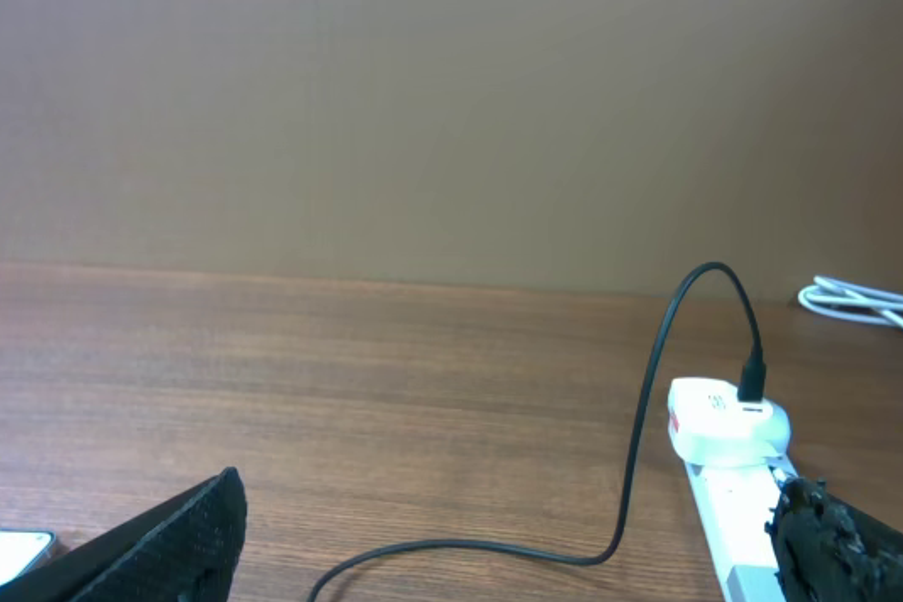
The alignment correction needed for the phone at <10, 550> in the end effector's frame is 27 centimeters to the left and 17 centimeters down.
